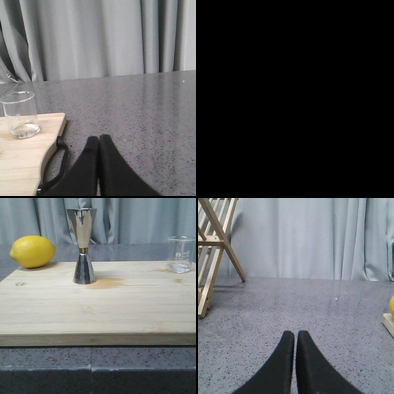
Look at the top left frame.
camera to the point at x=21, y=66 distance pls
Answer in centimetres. 68.9 cm
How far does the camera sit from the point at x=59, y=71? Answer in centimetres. 73.6 cm
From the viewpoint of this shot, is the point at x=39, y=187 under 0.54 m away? yes
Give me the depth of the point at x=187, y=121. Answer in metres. 0.361 m
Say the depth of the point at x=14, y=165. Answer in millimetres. 256 mm
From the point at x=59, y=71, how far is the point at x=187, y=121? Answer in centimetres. 49.5 cm
